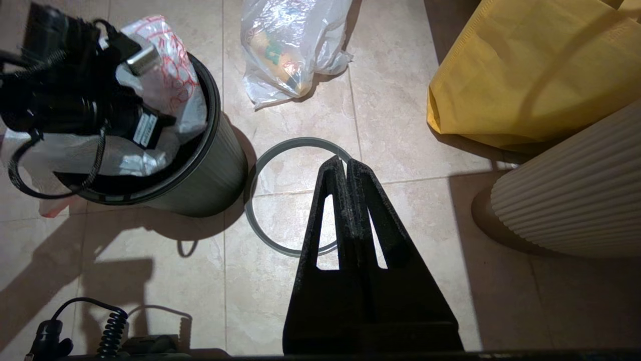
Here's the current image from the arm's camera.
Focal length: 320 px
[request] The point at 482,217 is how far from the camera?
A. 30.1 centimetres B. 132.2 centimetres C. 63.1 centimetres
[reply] C
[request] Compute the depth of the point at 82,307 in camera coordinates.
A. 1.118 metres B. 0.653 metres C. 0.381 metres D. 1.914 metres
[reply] B
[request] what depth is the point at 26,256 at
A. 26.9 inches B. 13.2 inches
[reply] A
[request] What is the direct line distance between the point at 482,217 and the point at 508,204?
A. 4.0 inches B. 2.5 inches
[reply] A
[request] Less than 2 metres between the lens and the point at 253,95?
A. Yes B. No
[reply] A
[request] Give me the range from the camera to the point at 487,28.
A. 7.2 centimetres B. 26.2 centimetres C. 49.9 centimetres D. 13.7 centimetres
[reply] C
